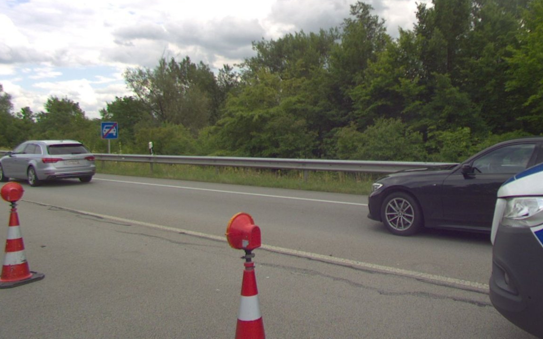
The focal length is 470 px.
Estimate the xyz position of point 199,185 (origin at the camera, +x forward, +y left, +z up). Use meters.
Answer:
(14.81, 2.17, -0.47)

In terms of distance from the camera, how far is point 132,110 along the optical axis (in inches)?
2055

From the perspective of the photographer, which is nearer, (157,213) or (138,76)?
(157,213)

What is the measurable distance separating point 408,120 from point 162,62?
39.6 m

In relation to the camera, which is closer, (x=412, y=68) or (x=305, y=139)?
(x=412, y=68)

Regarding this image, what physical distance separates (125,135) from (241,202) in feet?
126

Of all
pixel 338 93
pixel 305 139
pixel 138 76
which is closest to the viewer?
pixel 305 139

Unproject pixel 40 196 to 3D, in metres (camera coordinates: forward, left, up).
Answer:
(13.39, 6.16, -0.66)

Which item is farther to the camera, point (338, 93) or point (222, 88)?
point (222, 88)

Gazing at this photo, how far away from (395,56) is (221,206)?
35.4ft

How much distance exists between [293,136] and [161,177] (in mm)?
5278

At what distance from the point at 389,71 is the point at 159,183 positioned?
30.3 feet

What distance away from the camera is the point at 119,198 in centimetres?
1225

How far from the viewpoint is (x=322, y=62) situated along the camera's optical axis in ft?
81.5

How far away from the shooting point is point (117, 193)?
13.3m

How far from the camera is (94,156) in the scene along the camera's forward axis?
15420 millimetres

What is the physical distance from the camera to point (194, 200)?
11525mm

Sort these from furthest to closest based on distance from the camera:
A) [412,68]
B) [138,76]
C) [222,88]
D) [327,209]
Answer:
1. [222,88]
2. [138,76]
3. [412,68]
4. [327,209]

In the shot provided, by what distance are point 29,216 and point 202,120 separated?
4621cm

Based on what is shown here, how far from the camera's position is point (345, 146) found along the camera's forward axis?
1671 cm

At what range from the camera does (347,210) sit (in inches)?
371

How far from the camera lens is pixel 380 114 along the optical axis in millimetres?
19699

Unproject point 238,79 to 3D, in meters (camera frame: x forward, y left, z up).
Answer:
(69.26, 4.77, 12.90)
